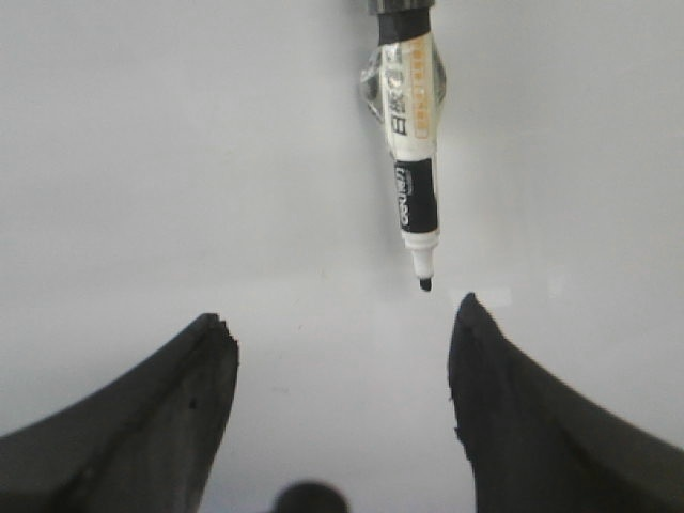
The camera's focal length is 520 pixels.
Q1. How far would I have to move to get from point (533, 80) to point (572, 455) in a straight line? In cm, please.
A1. 16cm.

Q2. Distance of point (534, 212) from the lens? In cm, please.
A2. 22cm.

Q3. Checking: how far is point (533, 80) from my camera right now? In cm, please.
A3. 20cm.

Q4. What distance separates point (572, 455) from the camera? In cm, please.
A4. 7cm.

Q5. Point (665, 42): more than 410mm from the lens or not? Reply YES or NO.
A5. NO.

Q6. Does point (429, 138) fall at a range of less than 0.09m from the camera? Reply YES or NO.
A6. NO.

